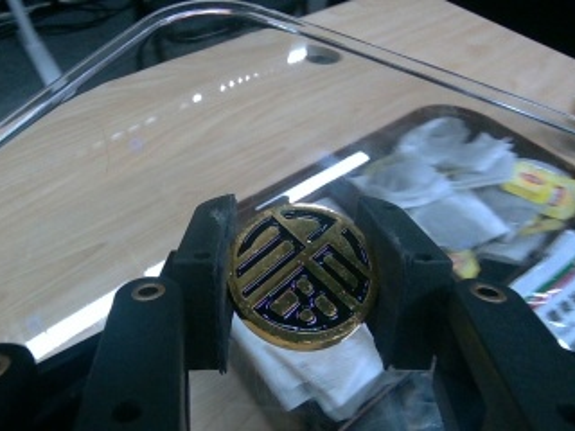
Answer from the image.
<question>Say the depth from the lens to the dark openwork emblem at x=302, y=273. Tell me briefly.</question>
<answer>Looks like 8.7 centimeters.</answer>
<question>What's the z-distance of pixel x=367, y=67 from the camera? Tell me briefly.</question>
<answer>Approximately 45.5 centimeters.</answer>
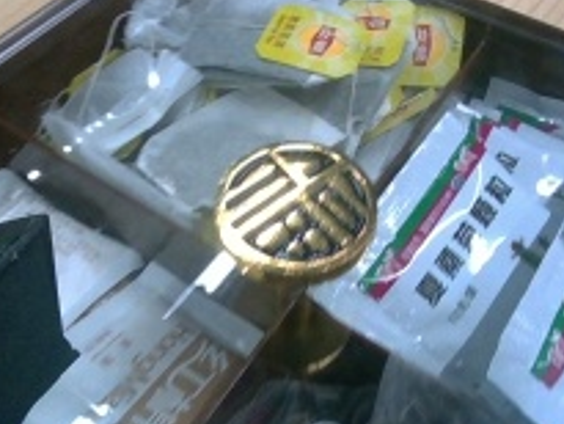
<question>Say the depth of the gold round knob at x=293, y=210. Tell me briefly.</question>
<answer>Looks like 11.8 centimeters.</answer>
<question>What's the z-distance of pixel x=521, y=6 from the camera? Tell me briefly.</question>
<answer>Approximately 30.4 centimeters.</answer>
